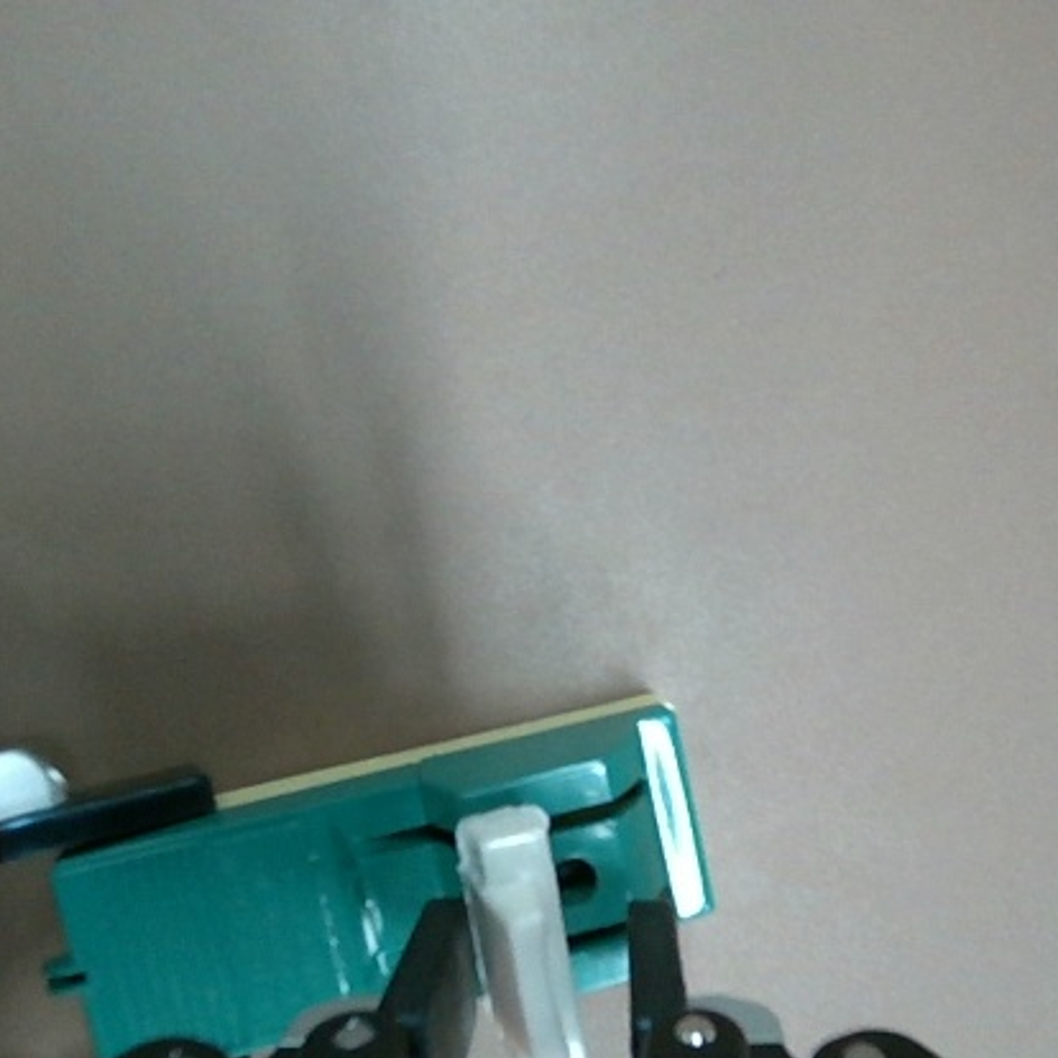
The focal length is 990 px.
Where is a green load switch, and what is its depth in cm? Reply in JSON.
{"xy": [256, 913], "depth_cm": 17.9}
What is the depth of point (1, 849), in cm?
17.1
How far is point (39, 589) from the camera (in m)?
0.20
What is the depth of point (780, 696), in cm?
22.7
